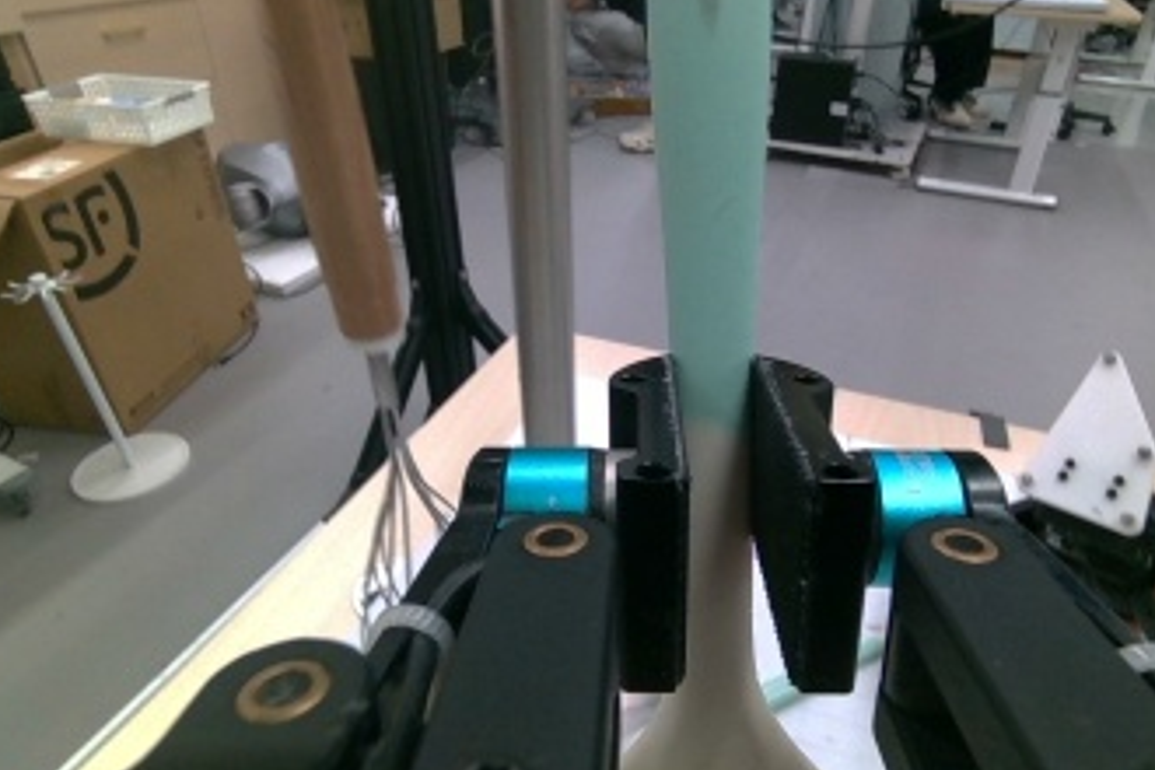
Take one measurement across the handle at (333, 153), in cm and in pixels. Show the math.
True span ≈ 1.6 cm
Edges: (297, 161), (365, 147)
Apparent span = √((365 − 297)² + (161 − 147)²) = 69 px
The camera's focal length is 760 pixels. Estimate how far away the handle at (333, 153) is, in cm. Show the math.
Depth = focal length × true span / apparent span = 760 × 1.6 / 69 = 17.6 cm
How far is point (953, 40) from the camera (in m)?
3.490
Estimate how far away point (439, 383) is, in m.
1.584
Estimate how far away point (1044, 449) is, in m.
0.364
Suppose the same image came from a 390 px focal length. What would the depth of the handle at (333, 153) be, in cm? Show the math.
Depth = focal length × true span / apparent span = 390 × 1.6 / 69 = 9.0 cm
